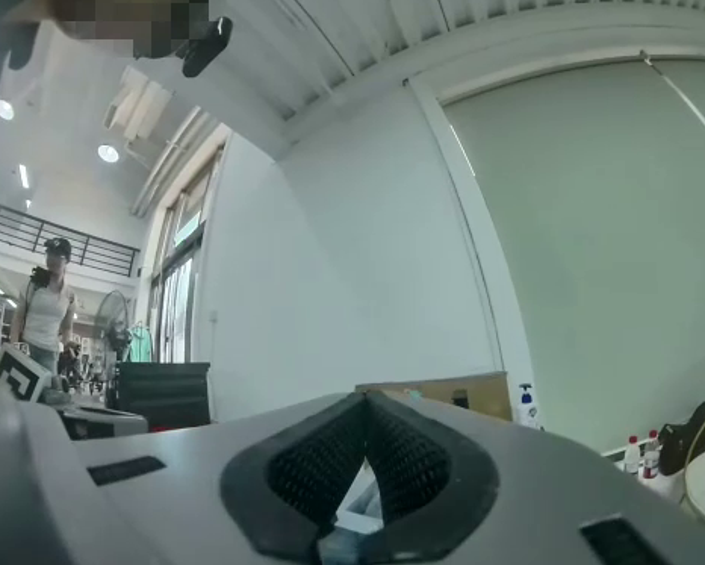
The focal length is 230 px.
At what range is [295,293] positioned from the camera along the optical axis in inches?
50.19

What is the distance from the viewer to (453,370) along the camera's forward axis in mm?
768

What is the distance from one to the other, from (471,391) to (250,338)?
131.6 centimetres

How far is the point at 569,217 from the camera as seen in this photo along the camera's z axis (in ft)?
2.401

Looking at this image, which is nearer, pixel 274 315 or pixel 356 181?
pixel 356 181

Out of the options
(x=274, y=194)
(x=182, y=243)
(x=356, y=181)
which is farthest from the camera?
(x=182, y=243)

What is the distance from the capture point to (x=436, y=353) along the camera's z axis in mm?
815

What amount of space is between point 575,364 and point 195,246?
3909mm

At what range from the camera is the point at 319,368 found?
3.574 feet

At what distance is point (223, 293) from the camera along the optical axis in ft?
5.728

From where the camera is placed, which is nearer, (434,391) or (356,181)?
(434,391)

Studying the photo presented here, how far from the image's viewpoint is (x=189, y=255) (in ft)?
9.803

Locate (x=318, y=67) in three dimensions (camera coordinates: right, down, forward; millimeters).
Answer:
(-254, -1441, 1189)

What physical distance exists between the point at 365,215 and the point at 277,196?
32.50 inches

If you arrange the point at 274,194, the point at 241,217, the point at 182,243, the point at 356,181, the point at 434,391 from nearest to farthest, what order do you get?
the point at 434,391 < the point at 356,181 < the point at 274,194 < the point at 241,217 < the point at 182,243

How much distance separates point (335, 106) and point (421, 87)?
0.606m

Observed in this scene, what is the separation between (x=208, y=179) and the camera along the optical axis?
3.393 metres

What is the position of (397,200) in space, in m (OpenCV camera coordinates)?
(0.211, -0.393, 1.043)

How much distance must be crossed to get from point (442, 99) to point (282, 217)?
131.7 cm

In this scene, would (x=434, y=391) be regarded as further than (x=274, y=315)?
No

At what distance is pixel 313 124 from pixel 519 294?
170.5cm

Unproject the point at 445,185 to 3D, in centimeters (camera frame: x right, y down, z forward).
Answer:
(41.3, -43.6, 92.5)

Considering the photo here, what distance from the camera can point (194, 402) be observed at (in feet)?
3.393
